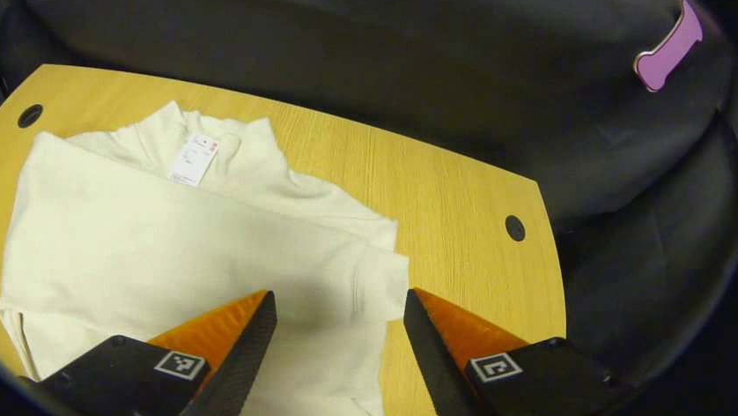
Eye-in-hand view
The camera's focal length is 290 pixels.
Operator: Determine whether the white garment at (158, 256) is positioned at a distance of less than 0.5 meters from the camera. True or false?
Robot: true
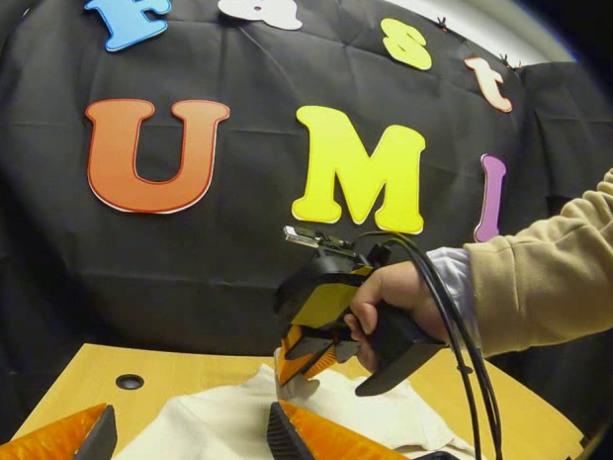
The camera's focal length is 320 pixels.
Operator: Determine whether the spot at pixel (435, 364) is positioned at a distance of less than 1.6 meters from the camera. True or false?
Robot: true
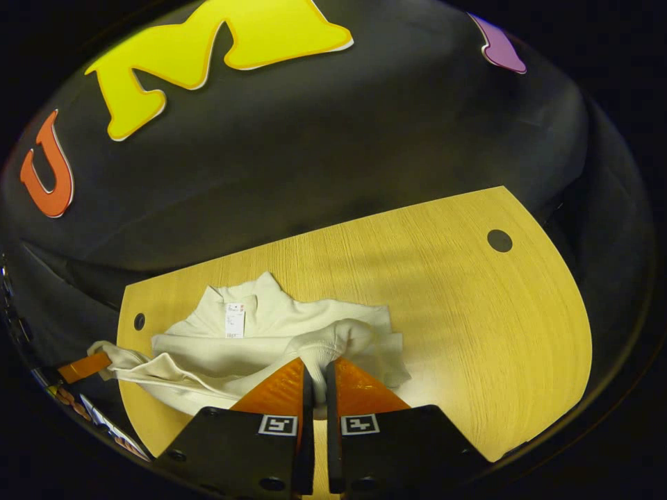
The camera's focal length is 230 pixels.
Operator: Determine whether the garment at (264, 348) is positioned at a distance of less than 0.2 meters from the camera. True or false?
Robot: false
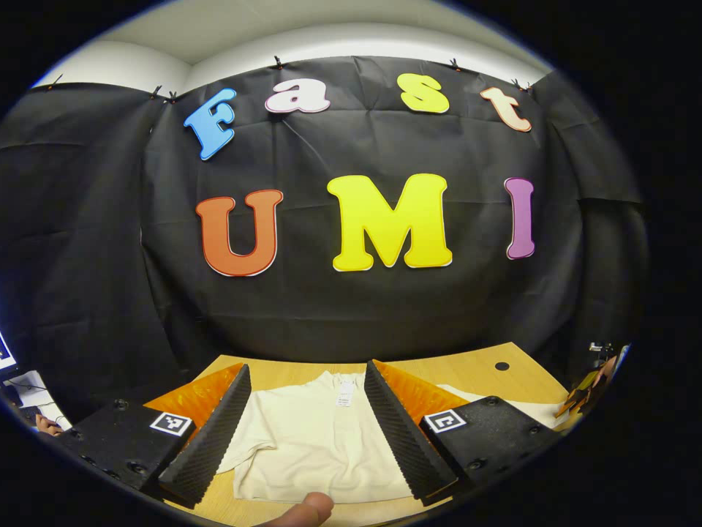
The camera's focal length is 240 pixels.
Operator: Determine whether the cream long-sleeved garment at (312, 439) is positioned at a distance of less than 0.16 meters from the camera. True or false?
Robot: false
